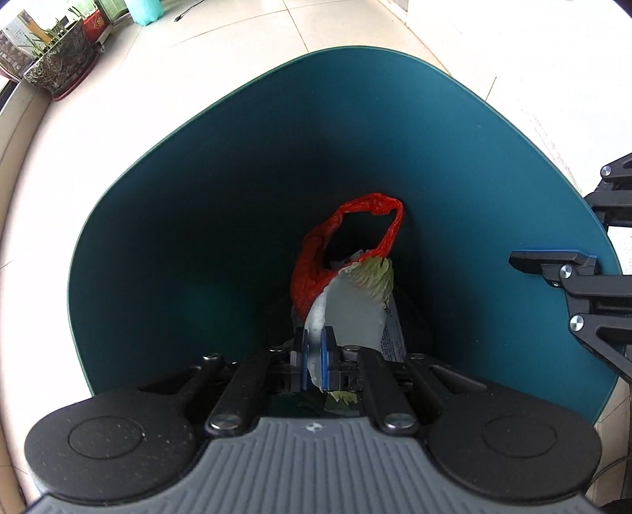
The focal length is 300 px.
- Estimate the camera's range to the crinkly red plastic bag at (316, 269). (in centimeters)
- 26.1cm
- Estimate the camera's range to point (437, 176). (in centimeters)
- 17.7cm
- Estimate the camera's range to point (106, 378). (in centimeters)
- 10.3cm
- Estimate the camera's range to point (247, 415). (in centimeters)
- 6.1cm
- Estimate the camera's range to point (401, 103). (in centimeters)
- 14.9cm
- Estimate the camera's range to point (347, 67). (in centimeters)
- 13.6cm
